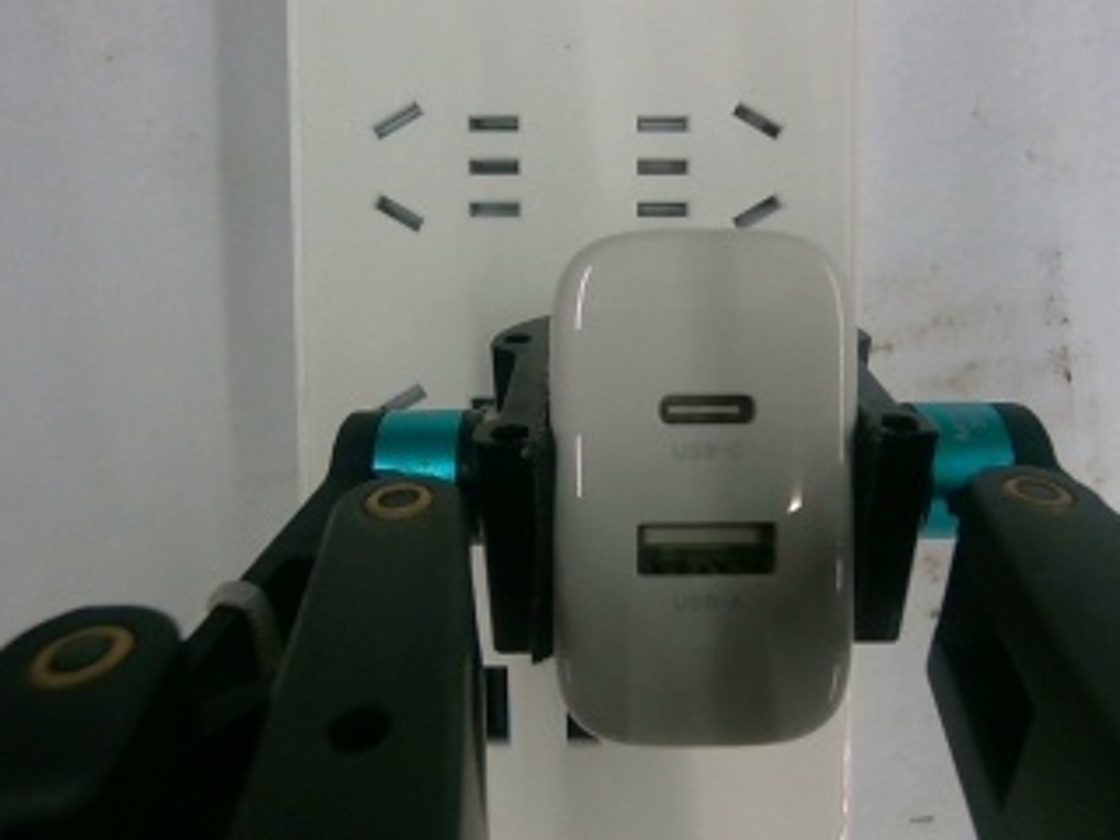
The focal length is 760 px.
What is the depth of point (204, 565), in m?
0.147
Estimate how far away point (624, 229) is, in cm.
11.4
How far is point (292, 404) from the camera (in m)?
0.145
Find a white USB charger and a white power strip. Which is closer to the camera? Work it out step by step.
White USB charger: at (705, 474), depth ~ 6.2 cm
White power strip: at (572, 106), depth ~ 11.3 cm
Compare the depths: 6.2 < 11.3
Closer: white USB charger
